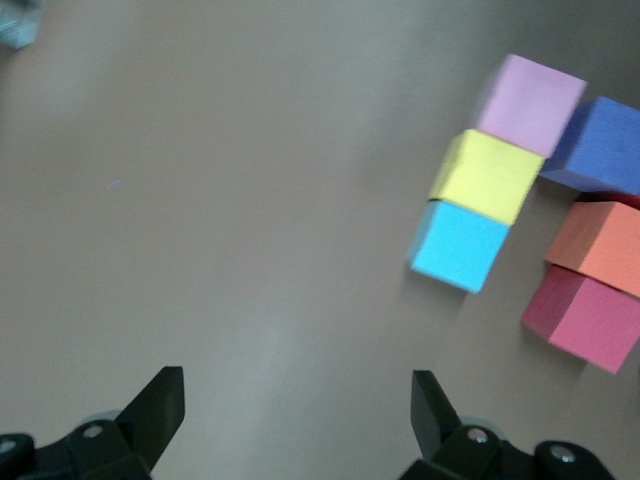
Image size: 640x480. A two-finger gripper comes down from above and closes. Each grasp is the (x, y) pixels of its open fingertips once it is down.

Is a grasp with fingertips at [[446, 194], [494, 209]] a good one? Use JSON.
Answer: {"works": false, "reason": "too_narrow"}

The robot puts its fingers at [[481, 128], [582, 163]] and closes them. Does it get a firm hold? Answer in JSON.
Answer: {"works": false, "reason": "finger_hits_object"}

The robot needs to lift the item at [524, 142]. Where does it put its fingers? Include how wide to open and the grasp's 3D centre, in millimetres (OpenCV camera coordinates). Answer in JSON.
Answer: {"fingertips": [[434, 159], [535, 180]], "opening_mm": 87, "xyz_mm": [140, -64, 334]}

